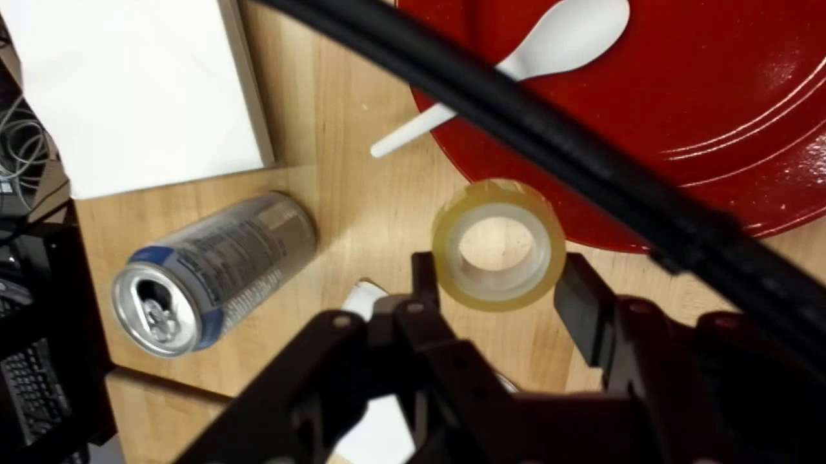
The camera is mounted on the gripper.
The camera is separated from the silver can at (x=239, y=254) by 27.3 centimeters.
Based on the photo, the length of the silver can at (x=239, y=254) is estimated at 13.2 centimeters.
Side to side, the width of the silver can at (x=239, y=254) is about 6.3 centimeters.
